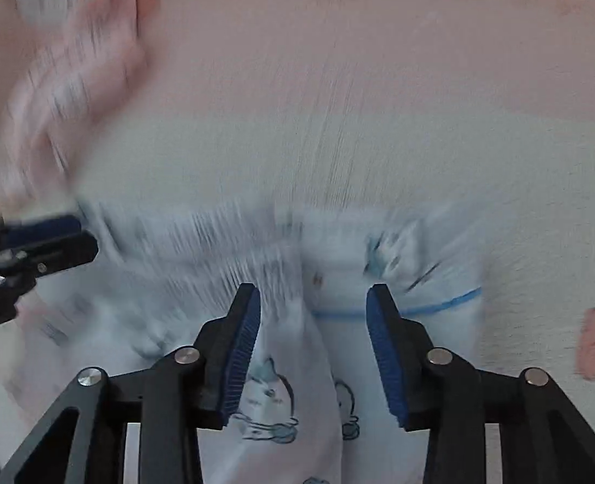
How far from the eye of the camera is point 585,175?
0.13m

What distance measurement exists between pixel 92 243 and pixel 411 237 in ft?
0.60

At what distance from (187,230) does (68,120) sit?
202 mm

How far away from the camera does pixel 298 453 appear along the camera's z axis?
0.13 meters

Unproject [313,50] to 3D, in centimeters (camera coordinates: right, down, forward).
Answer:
(1.1, -13.7, 21.1)

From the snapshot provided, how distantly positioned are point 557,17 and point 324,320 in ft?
0.91

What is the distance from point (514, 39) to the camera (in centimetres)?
16.3

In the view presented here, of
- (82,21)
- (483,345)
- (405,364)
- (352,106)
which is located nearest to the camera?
(405,364)

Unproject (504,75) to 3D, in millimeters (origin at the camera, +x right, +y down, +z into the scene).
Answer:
(129, -102, 160)

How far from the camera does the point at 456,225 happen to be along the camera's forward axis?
0.475 ft

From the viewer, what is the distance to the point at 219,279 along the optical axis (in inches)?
6.78

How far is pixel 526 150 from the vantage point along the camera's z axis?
14.3 cm

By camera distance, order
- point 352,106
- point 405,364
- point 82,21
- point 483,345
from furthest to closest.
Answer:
1. point 82,21
2. point 352,106
3. point 483,345
4. point 405,364

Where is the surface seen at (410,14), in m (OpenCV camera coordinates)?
(0.082, -0.165, 0.192)

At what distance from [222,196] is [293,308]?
82 millimetres

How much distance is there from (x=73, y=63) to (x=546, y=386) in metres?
0.41

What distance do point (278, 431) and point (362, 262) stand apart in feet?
0.29

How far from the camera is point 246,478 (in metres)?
0.13

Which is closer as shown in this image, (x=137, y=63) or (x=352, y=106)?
(x=352, y=106)

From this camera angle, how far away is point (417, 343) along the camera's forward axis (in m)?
0.09

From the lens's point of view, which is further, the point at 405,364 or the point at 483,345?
the point at 483,345

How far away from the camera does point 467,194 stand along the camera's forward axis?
0.15m
